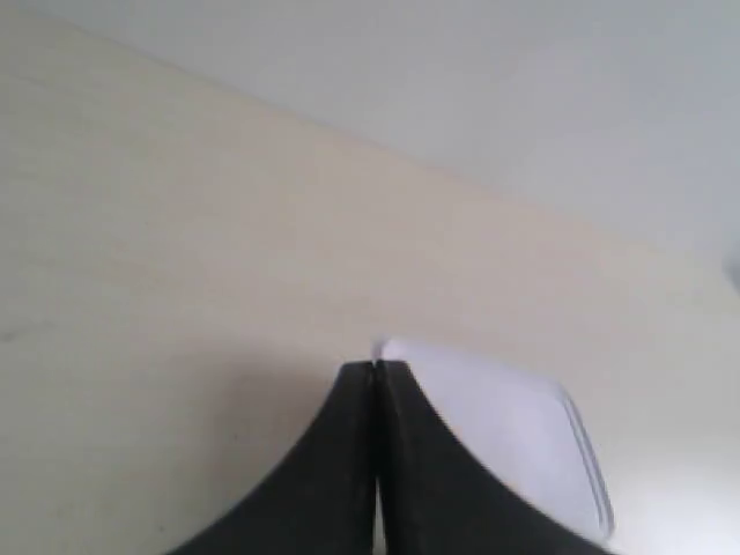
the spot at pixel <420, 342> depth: 19.8 inches
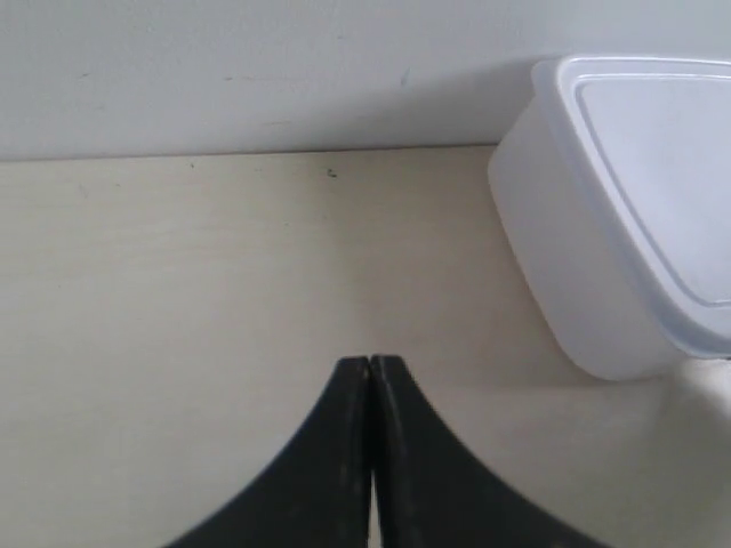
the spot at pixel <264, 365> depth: 7.9 inches
